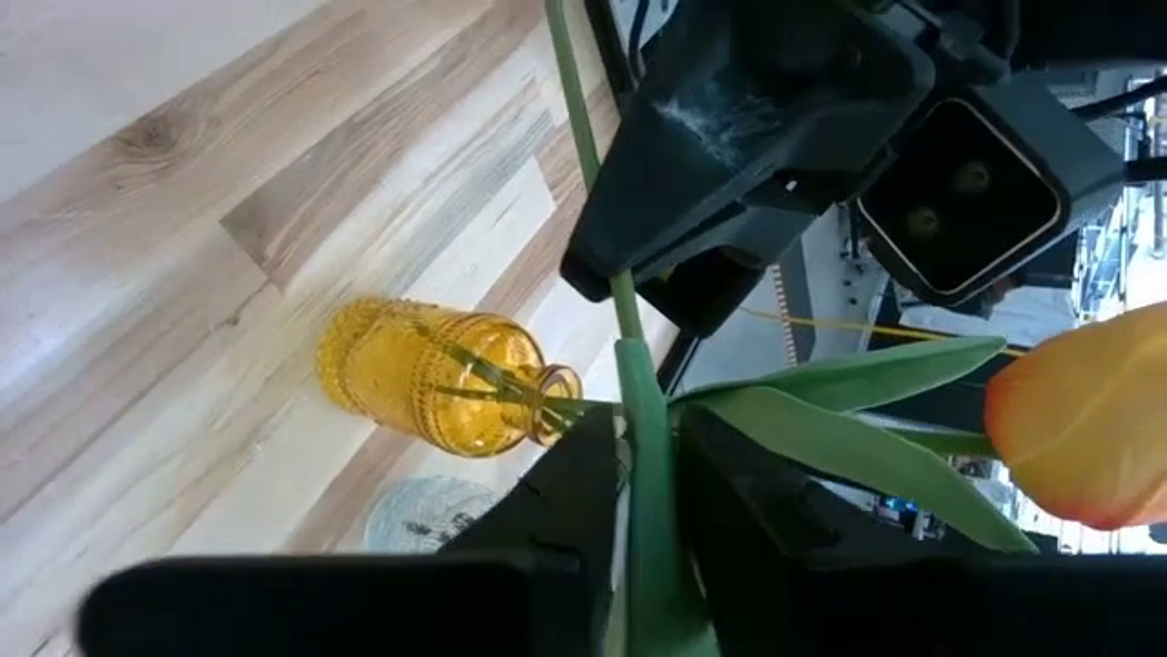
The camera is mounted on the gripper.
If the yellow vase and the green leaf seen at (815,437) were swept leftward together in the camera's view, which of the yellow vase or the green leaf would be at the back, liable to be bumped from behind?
the green leaf
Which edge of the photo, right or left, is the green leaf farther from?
left
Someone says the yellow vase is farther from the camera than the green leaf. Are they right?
yes
